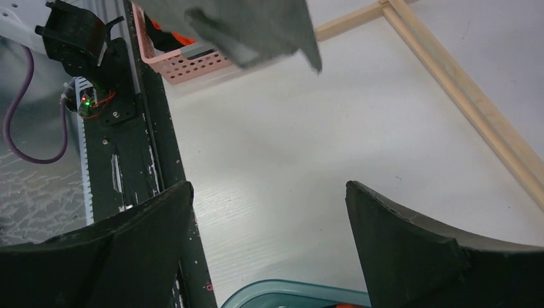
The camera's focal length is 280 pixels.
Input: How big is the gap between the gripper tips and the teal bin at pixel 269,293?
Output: About 0.208 meters.
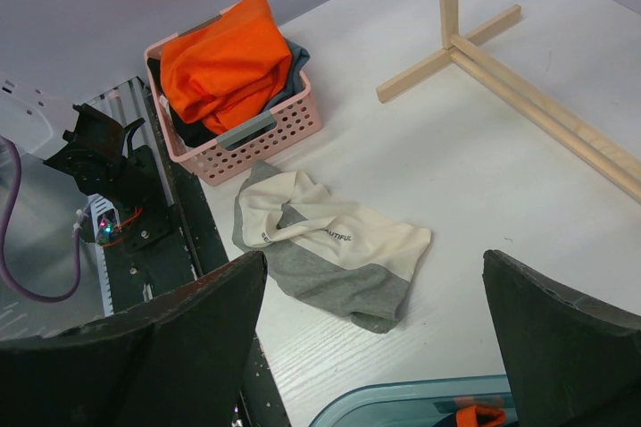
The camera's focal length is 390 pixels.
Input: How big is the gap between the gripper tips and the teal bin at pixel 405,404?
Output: About 0.222 meters.
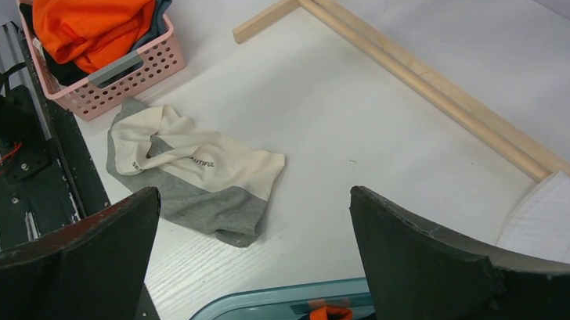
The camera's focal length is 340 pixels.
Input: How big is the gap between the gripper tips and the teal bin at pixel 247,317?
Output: About 0.229 meters.
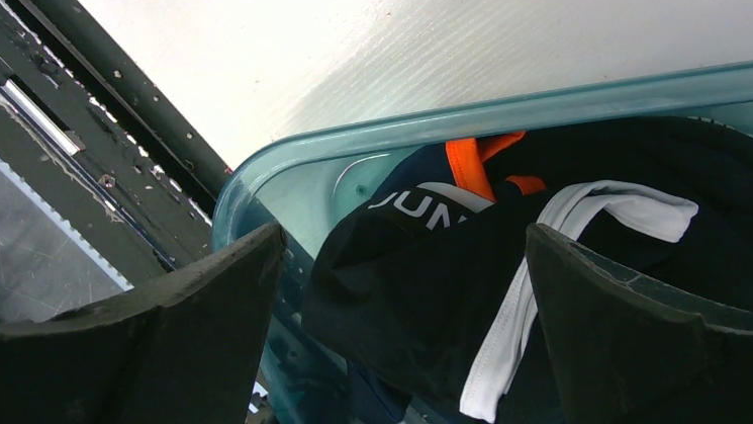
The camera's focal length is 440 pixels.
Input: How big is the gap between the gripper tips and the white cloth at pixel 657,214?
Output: About 0.117 meters.
